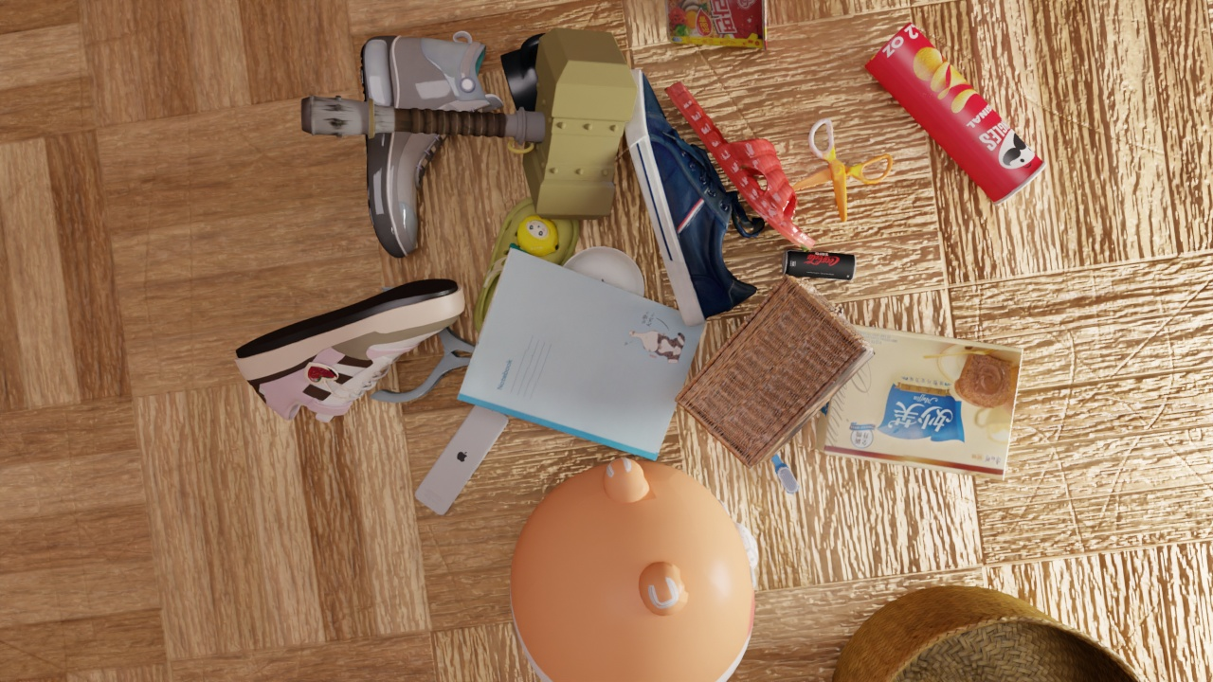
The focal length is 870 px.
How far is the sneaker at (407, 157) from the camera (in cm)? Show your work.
Edges: (394, 36), (404, 257)
Real size across the view ≈ 25.9 cm
Size in the image = sqrt((404 - 394)^2 + (257 - 36)^2) = 221 px
Distance from the camera = focal length * real size / size in the image = 870 * 25.9 / 221 = 102.0 cm
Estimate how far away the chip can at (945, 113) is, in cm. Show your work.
Edges: (887, 43), (1023, 187)
Real size across the view ≈ 22.5 cm
Size in the image = sqrt((1023 - 887)^2 + (187 - 43)^2) = 198 px
Distance from the camera = focal length * real size / size in the image = 870 * 22.5 / 198 = 98.9 cm
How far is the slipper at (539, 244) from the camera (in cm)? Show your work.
Edges: (531, 200), (476, 331)
Real size across the view ≈ 16.6 cm
Size in the image = sqrt((531 - 476)^2 + (331 - 200)^2) = 142 px
Distance from the camera = focal length * real size / size in the image = 870 * 16.6 / 142 = 101.7 cm
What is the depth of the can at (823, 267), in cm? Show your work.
Edges: (783, 262), (855, 267)
Real size across the view ≈ 8.5 cm
Size in the image = sqrt((855 - 783)^2 + (267 - 262)^2) = 72 px
Distance from the camera = focal length * real size / size in the image = 870 * 8.5 / 72 = 102.7 cm
